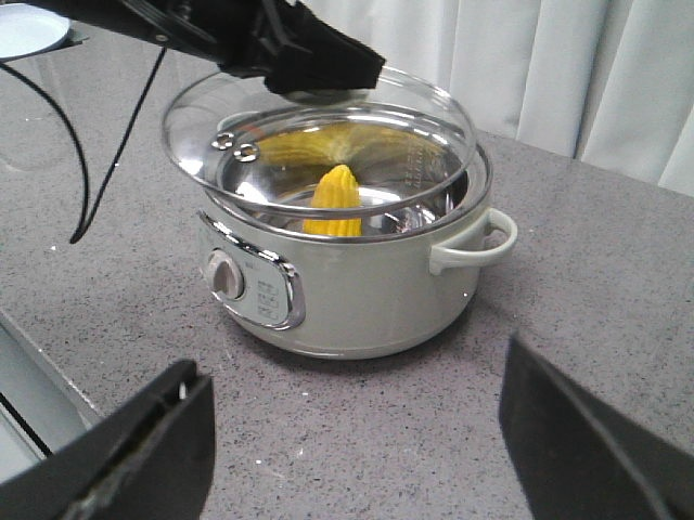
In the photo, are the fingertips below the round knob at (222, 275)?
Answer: yes
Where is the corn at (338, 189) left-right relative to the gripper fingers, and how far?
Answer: left: 1.0cm
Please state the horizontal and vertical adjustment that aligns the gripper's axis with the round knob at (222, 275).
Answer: left: 9.4cm, down: 8.6cm
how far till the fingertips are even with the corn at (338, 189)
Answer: 37.4cm
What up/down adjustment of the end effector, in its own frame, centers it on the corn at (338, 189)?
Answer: down: 4.9cm
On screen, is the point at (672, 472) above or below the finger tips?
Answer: below
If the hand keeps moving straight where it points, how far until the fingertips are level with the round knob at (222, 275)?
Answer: 26.1cm
